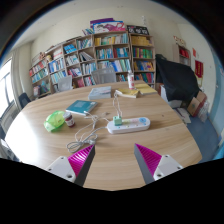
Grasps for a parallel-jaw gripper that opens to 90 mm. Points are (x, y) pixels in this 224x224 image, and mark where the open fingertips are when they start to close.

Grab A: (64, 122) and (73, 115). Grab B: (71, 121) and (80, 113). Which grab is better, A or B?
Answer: A

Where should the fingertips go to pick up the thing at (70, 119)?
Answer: [[63, 121], [73, 115]]

